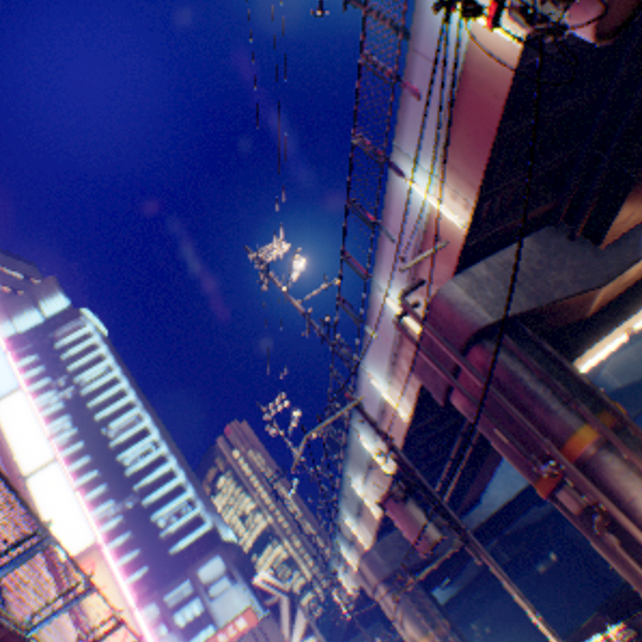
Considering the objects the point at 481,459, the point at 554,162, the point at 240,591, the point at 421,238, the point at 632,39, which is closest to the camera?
the point at 632,39

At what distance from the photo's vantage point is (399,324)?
19.3m

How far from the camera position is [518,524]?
6408 cm

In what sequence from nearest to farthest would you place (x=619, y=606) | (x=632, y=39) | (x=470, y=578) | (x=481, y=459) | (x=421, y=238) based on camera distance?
(x=632, y=39) < (x=421, y=238) < (x=481, y=459) < (x=619, y=606) < (x=470, y=578)

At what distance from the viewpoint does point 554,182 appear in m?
18.0

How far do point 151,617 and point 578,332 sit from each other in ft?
211

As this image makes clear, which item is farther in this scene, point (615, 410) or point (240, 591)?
point (240, 591)

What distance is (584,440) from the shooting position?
1612cm

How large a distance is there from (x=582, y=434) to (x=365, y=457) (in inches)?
597

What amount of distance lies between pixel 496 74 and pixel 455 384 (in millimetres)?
8340

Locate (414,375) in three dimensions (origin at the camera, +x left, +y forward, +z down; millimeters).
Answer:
(-2498, 20530, 1320)

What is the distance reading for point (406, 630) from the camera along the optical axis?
3644cm

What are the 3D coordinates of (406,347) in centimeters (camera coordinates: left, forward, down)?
(-244, 2191, 59)

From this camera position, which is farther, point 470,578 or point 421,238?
point 470,578

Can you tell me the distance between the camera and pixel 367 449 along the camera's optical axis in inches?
1169

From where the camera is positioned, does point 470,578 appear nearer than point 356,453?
No

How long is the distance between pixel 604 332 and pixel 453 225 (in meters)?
5.11

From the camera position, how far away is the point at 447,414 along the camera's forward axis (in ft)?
92.7

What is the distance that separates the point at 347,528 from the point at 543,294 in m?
24.7

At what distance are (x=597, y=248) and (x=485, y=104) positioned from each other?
6.45m

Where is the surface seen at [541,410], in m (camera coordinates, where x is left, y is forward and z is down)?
(-4.73, 16.56, 1.75)

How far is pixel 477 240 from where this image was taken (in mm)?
17003

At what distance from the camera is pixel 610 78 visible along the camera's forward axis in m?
15.0
